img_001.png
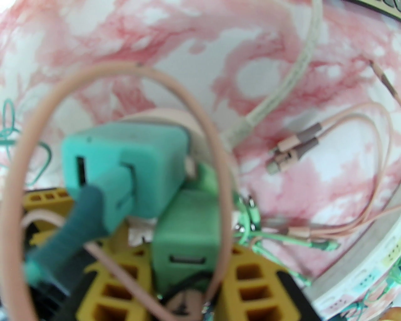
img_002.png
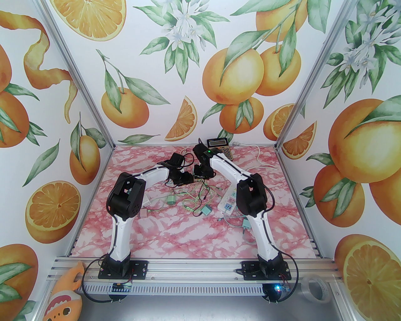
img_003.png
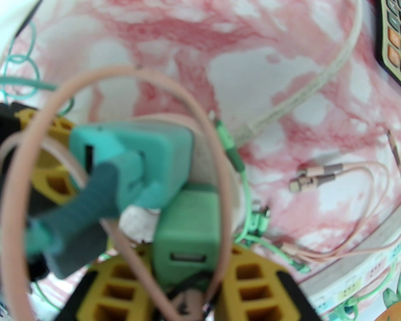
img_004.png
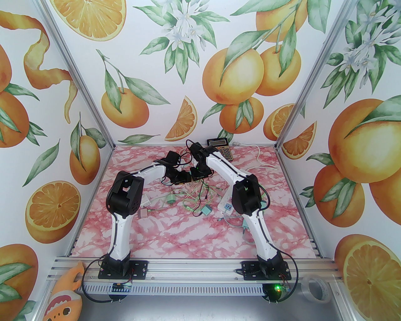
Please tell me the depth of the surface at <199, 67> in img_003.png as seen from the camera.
about 4.9 in

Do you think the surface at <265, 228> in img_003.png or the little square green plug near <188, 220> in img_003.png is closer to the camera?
the little square green plug near <188, 220> in img_003.png

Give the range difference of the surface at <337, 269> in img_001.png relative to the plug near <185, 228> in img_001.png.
about 2.6 in

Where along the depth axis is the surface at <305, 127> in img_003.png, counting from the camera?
about 5.0 in

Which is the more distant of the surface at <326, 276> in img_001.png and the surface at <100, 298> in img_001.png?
the surface at <326, 276> in img_001.png

